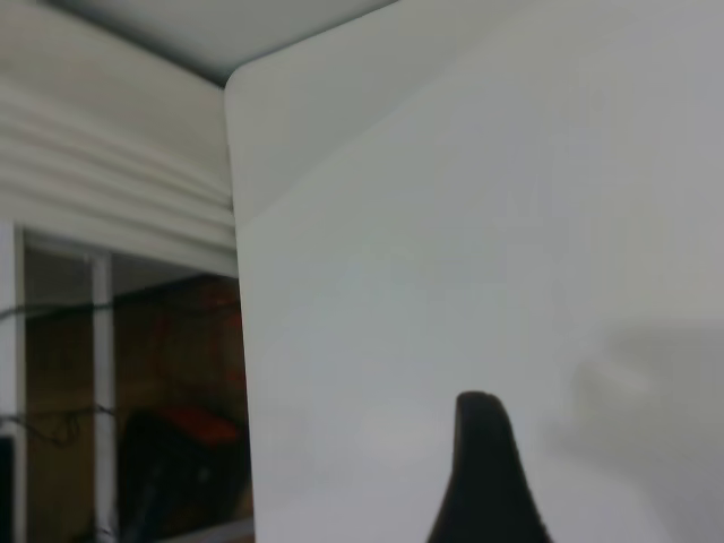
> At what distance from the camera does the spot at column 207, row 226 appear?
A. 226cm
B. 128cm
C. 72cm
C
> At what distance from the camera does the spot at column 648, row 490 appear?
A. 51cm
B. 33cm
A
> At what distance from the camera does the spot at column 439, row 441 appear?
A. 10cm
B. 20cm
A
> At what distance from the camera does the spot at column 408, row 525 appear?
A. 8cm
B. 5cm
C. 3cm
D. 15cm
A
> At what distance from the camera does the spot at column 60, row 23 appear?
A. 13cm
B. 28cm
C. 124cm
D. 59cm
D
